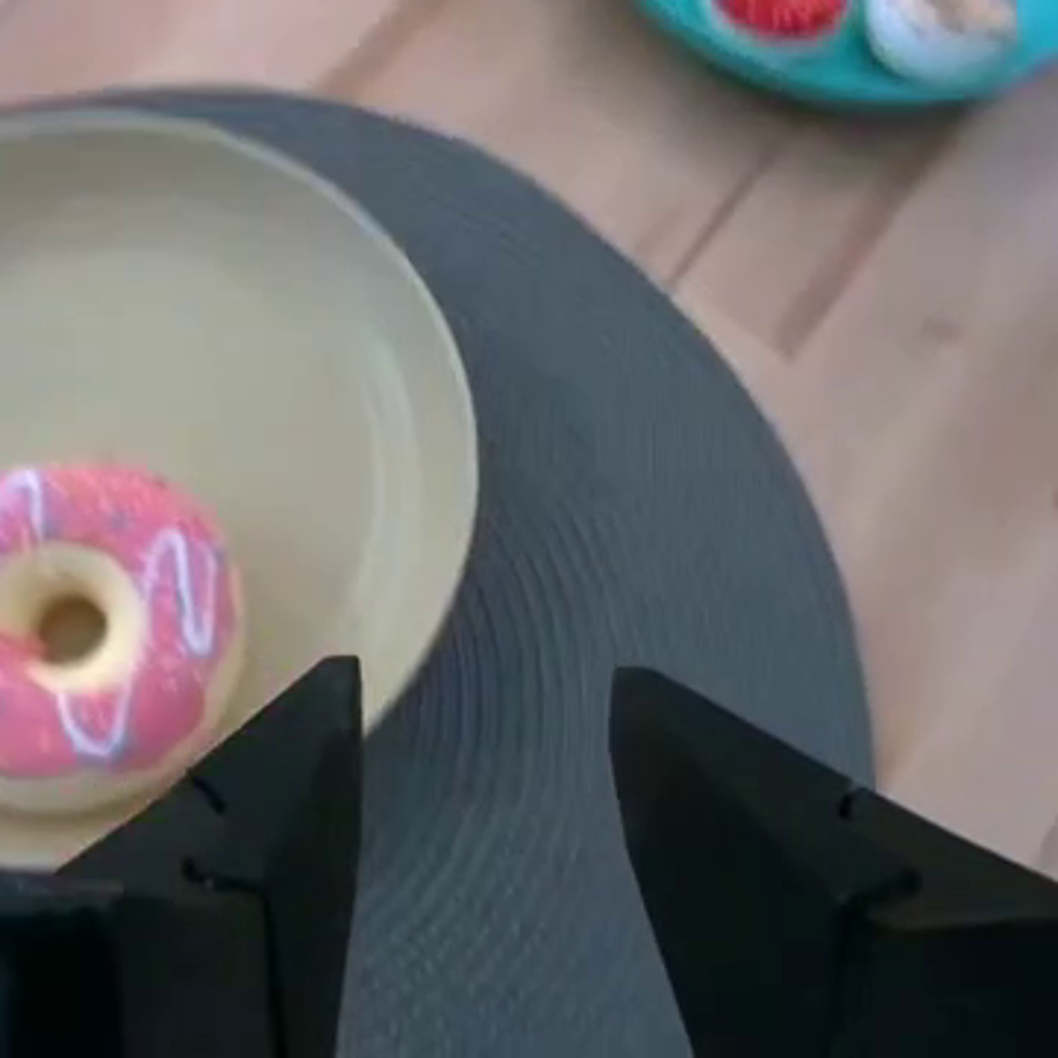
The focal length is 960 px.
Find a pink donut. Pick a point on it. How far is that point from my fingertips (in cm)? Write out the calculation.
Where the fingertips would meet: pixel (502, 705), depth ≈ 11.0 cm
Pink donut: pixel (57, 733), depth ≈ 21.0 cm
Ahead = object depth - fingertip depth = 21.0 - 11.0 = 10.0 cm
Right of the fingertips ≈ -8.9 cm
Down from the fingertips ≈ 2.4 cm
Distance = sqrt(ahead^2 + right^2 + down^2) = sqrt(10.0^2 + (-8.9)^2 + 2.4^2) = 13.6 cm
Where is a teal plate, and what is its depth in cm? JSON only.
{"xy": [839, 77], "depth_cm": 31.5}
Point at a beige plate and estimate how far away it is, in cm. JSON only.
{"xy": [83, 289], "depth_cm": 27.0}
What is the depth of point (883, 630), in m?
0.284
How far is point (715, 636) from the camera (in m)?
0.274
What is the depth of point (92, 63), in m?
0.299
